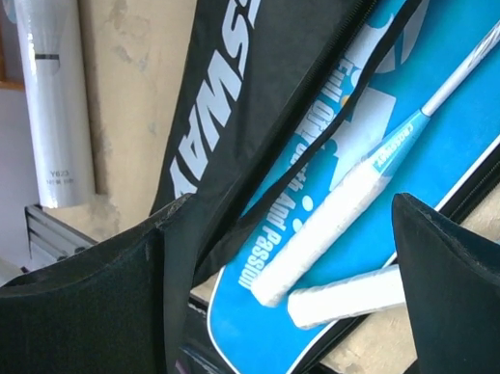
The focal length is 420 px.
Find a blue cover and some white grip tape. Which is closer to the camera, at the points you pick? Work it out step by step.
Blue cover: at (261, 343), depth ≈ 37.4 cm
White grip tape: at (369, 293), depth ≈ 28.3 cm
Depths: 28.3 < 37.4
Closer: white grip tape
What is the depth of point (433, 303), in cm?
10.4
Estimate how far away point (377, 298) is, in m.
0.28
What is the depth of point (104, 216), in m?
0.56
